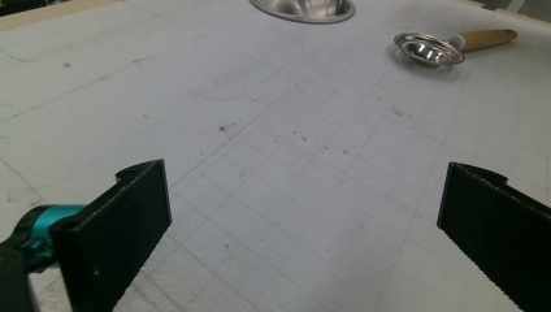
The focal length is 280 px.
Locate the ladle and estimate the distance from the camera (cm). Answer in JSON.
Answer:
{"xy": [429, 48], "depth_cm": 30.6}

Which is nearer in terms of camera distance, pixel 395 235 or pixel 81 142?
pixel 395 235

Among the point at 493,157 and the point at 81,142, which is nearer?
the point at 81,142

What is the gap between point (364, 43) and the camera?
323 millimetres

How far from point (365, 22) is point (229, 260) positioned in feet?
1.141

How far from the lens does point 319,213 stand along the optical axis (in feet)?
0.535

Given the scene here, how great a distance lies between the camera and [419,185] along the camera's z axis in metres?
0.186

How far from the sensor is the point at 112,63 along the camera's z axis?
0.246 meters

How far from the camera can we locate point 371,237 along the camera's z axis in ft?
0.512

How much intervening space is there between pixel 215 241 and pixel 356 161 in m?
0.108

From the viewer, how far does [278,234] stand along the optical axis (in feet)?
0.498

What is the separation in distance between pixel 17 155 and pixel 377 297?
0.720 feet

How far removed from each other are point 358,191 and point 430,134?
3.68 inches

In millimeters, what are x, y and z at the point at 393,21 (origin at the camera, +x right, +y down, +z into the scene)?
(159, -182, 379)

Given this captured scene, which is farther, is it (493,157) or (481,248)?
(493,157)

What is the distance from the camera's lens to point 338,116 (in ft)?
0.744

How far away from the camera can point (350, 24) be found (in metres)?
0.357

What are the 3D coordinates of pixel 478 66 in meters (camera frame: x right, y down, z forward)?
(0.228, -0.100, 0.314)
